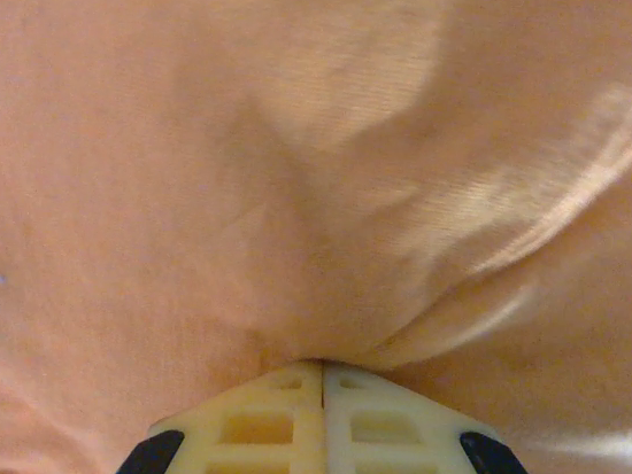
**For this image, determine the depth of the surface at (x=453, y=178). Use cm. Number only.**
7

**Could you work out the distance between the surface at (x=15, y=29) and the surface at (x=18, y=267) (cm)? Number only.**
5

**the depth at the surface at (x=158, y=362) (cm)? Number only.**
10

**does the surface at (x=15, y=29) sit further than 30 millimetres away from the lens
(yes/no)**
yes

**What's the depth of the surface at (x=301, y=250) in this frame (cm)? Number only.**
8

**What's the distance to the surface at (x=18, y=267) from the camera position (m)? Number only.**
0.10

